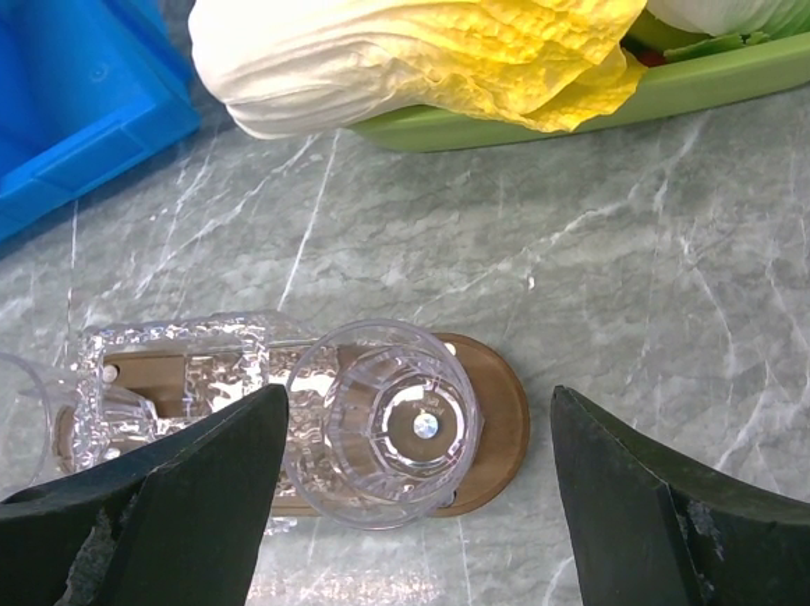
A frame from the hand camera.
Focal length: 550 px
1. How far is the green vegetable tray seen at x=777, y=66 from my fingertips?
I'd put it at 10.0in.
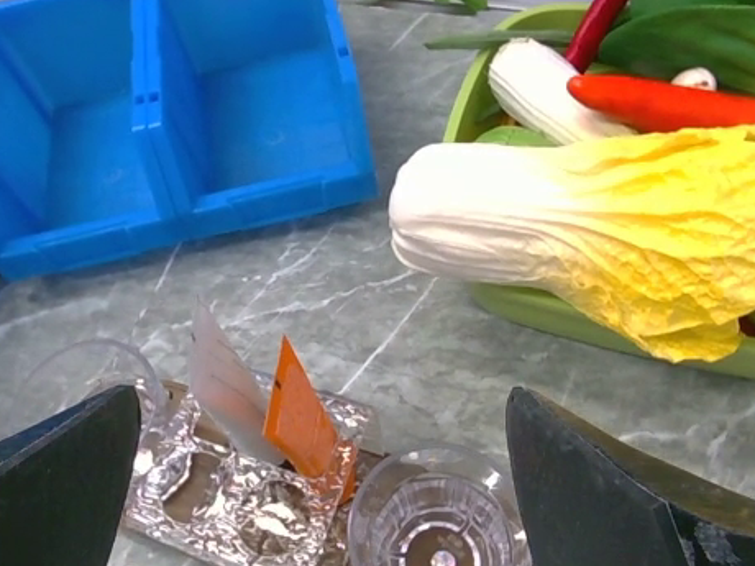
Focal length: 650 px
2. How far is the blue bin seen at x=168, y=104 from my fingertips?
I'd put it at 15.9in.
